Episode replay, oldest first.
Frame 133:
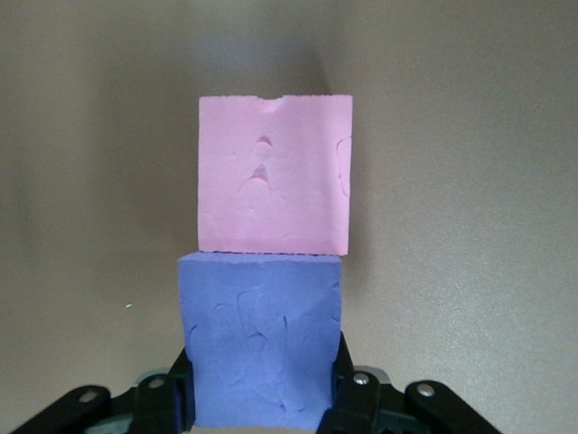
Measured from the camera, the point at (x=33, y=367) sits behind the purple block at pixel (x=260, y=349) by one hundred three millimetres.
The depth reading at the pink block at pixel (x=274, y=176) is one hundred thirty-seven millimetres.
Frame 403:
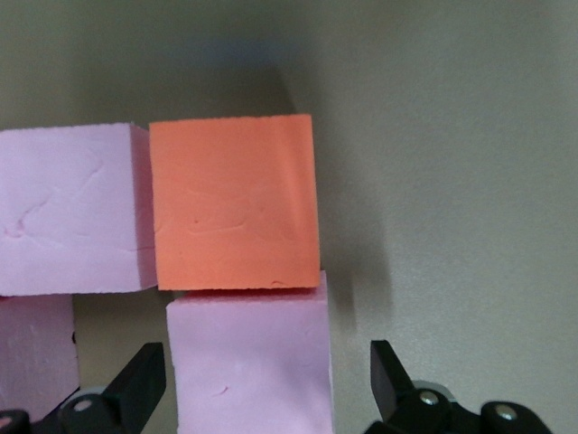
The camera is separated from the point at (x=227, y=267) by one hundred twenty-three millimetres.
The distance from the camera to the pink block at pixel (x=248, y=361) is one hundred twenty-four millimetres.
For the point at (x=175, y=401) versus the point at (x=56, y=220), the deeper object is the point at (x=175, y=401).
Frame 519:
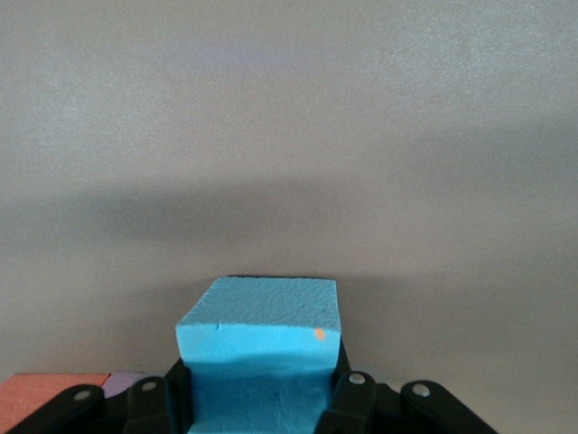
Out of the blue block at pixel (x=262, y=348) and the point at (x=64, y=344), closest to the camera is the blue block at pixel (x=262, y=348).
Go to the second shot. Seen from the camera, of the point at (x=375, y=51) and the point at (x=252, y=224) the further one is the point at (x=375, y=51).
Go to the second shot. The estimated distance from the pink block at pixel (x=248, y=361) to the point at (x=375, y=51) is one hundred fifty-five millimetres.
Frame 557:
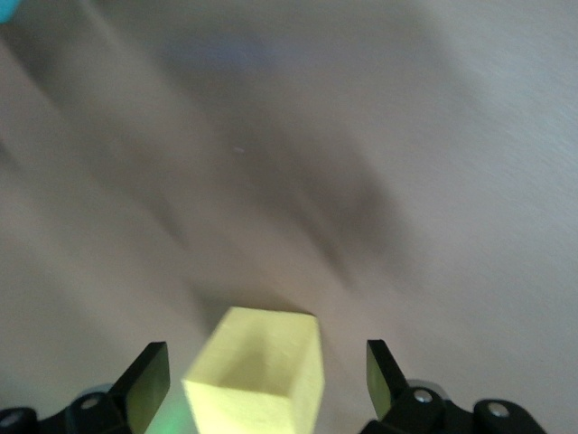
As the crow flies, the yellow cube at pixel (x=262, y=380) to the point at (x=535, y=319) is one hundred thirty-nine millimetres.
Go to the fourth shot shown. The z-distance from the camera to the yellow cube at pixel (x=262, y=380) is one hundred sixty-nine millimetres.
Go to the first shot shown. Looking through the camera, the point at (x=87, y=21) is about two hundred four millimetres away.
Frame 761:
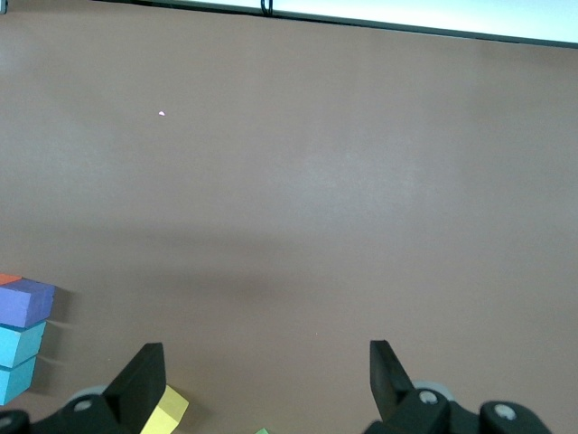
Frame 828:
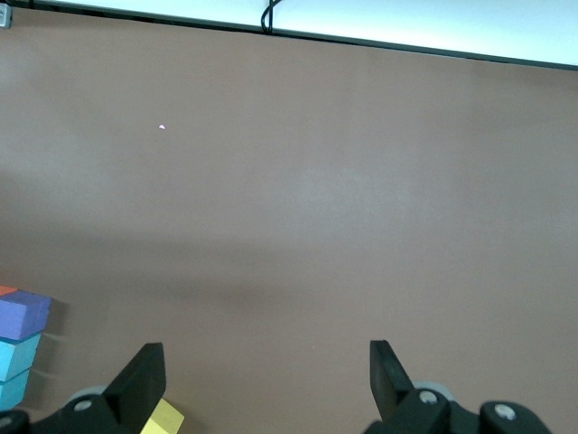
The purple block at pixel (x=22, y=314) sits five hundred sixty-six millimetres from the camera.
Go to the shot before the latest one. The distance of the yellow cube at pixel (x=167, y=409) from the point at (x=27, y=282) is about three hundred thirty-five millimetres.
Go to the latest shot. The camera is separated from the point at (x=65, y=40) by six hundred twenty-two millimetres.
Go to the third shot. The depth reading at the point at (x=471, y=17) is one hundred forty-three millimetres.
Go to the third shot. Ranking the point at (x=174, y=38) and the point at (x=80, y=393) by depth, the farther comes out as the point at (x=174, y=38).
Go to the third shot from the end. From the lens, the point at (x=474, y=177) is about one hundred fifty-four millimetres away.
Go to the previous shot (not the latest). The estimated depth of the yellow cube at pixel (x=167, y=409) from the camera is five hundred seventy-nine millimetres.
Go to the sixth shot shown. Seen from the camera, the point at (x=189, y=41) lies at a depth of six hundred twenty-two millimetres.
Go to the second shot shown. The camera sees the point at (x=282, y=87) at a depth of one hundred seventy-nine millimetres.
